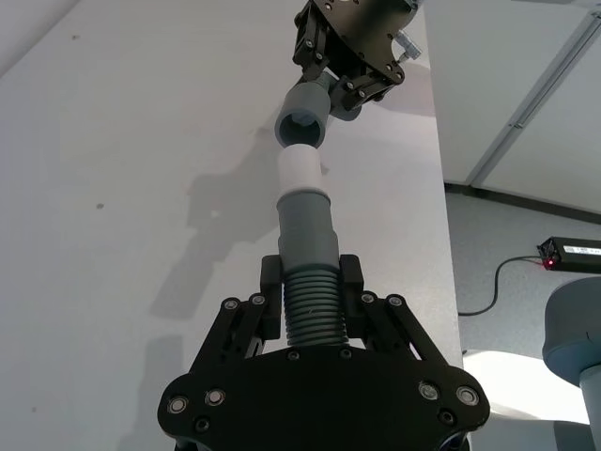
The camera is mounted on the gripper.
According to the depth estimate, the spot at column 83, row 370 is 22.6 cm from the camera.
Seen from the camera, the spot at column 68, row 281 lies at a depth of 25.9 cm.
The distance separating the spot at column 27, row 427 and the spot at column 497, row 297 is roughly 119.8 cm.
